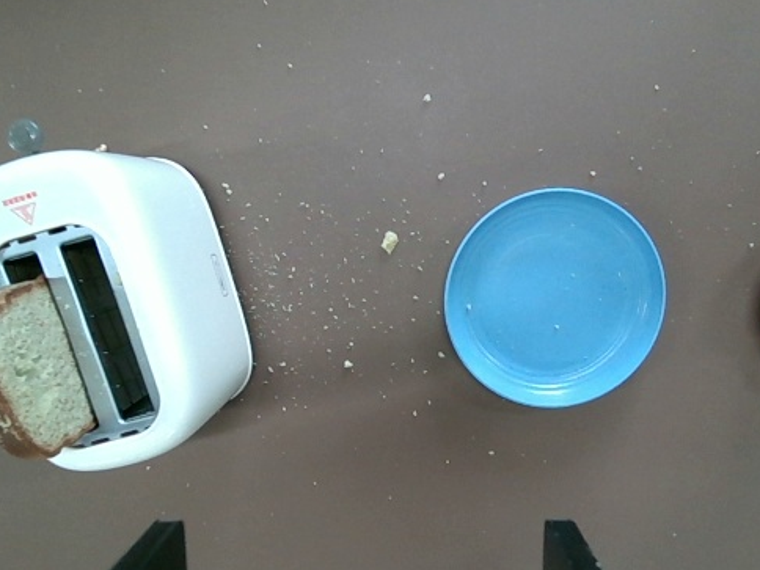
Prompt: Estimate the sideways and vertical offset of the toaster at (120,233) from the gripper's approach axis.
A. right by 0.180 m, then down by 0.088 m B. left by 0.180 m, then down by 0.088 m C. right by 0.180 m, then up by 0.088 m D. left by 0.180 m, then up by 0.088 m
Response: D

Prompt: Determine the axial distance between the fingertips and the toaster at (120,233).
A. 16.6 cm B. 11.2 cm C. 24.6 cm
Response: C

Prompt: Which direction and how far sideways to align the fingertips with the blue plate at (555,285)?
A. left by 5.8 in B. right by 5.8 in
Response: B

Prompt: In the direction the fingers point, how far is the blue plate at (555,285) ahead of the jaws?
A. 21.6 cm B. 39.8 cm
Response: B

